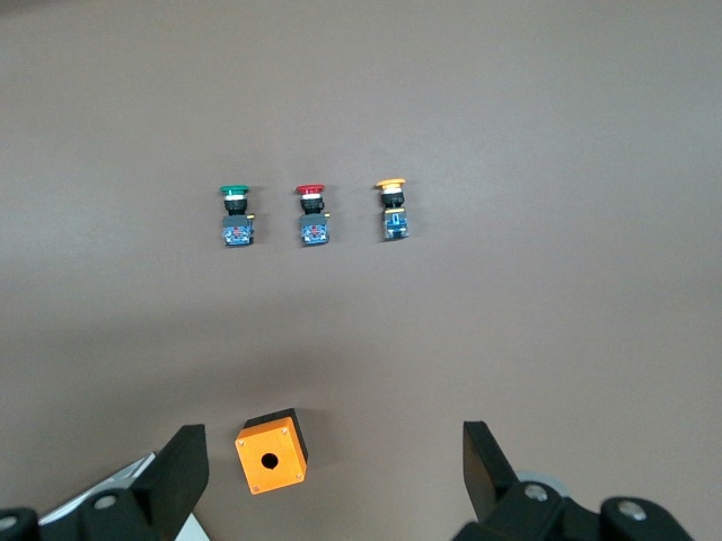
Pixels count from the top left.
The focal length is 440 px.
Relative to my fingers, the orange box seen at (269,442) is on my left.
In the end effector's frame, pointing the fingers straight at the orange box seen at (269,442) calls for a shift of 0.109 m to the left and 0.207 m down.
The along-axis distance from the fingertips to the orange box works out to 0.382 m.
